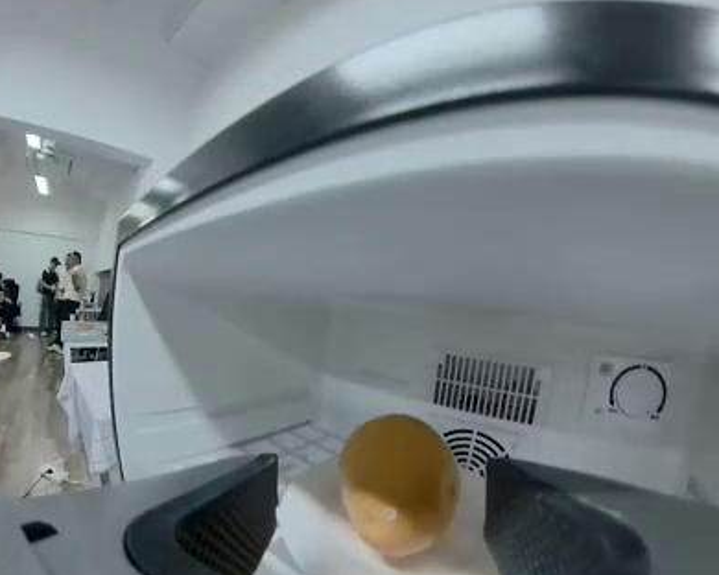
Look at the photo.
Operator: Next, the distance between the spot at (351,212) and the spot at (465,209). (Unit: centimeters)
Robot: About 3.0 cm
Operator: I'd like the distance from the camera to the spot at (282,349). (Unit: centimeters)
Robot: About 25.1 cm
Operator: What's the z-distance of the spot at (465,209) from the camera, in centimeters?
Robot: About 6.6 cm
Operator: How long would a straight line from the spot at (148,389) to the spot at (294,380) be, in centimeters?
Robot: About 13.3 cm
Operator: i need the depth for the spot at (443,323)
(Unit: centimeters)
Robot: About 24.9 cm
Operator: Looking at this photo, what's the depth of the spot at (432,465), in centimeters?
Robot: About 10.8 cm
